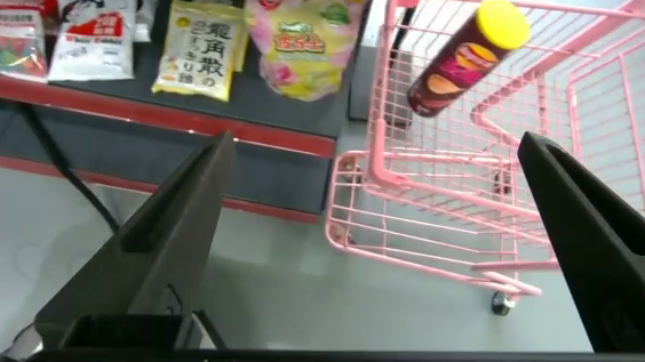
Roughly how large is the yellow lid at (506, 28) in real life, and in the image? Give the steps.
Actual span ≈ 6.8 cm
Edge pixels: (481, 3), (522, 44)
Span in the image = √((522 - 481)² + (44 - 3)²) = 58 px
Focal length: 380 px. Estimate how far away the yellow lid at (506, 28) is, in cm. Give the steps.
Distance = focal length × actual span / span in the image = 380 × 6.8 / 58 = 44.6 cm
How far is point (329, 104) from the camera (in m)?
0.695
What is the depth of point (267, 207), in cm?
101.4
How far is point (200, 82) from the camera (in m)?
0.655
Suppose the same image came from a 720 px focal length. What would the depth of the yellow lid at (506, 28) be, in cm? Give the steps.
Distance = focal length × actual span / span in the image = 720 × 6.8 / 58 = 84.4 cm
